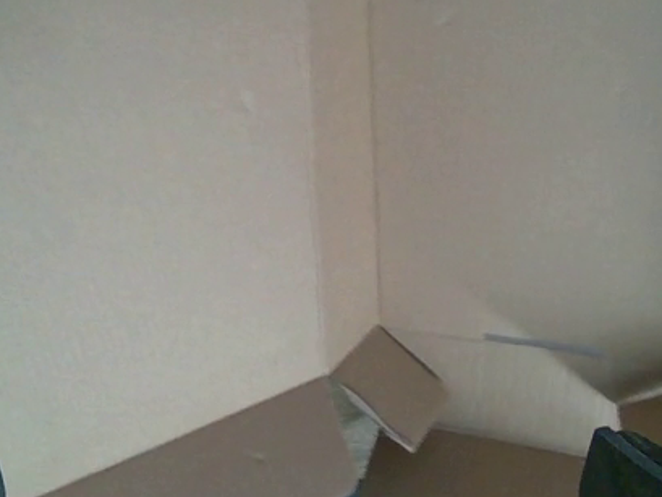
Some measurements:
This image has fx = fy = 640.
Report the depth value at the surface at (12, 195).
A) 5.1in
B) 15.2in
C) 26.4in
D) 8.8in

D)

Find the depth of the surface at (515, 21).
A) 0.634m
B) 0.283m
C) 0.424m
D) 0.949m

B)

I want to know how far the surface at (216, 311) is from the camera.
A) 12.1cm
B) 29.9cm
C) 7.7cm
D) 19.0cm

B)

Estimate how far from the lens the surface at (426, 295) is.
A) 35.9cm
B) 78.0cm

A)

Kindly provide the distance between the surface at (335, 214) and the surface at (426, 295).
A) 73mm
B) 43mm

A)

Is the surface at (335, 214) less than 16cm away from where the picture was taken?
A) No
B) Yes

A)

